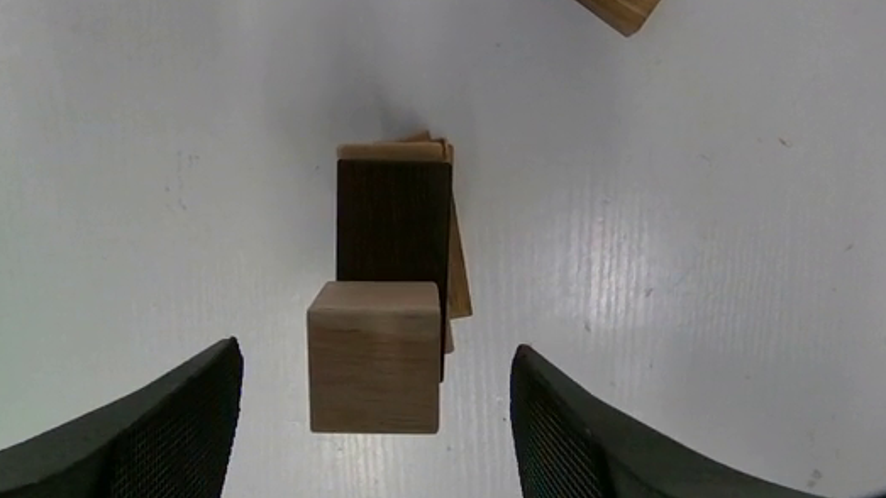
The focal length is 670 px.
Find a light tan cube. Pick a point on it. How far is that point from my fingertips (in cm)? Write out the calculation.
Where the fingertips would meet: at (372, 355), depth ~ 14.9 cm
Light tan cube: at (373, 331), depth ~ 14.8 cm
Ahead = object depth - fingertip depth = 14.8 - 14.9 = -0.1 cm
Right of the fingertips ~ 0.0 cm
Down from the fingertips ~ -0.6 cm
Distance = sqrt(ahead**2 + right**2 + down**2) = sqrt((-0.1)**2 + 0.0**2 + (-0.6)**2) = 0.6 cm
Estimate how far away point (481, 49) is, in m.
0.292
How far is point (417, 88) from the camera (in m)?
0.295
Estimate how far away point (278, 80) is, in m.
0.296
